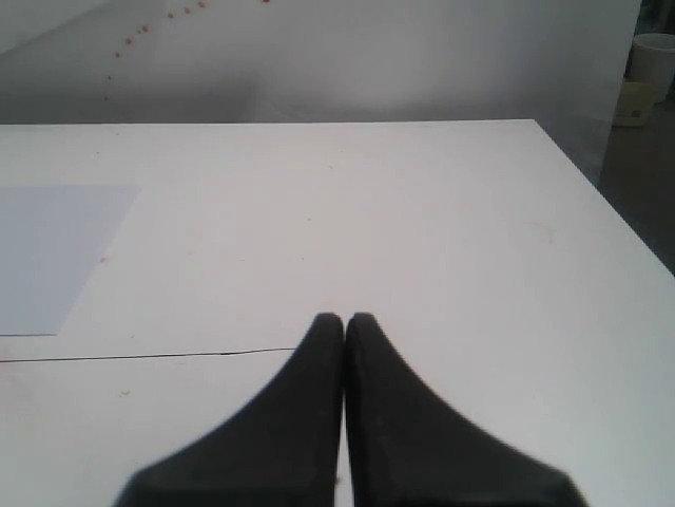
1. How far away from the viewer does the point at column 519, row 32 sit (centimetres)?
about 66.9 cm
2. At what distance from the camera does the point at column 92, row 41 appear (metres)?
about 0.686 m
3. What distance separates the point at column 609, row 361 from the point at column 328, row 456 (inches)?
about 13.4 in
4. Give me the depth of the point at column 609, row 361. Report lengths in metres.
about 0.345 m
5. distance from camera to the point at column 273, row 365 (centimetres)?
about 34.1 cm
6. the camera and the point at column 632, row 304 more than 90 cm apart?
no
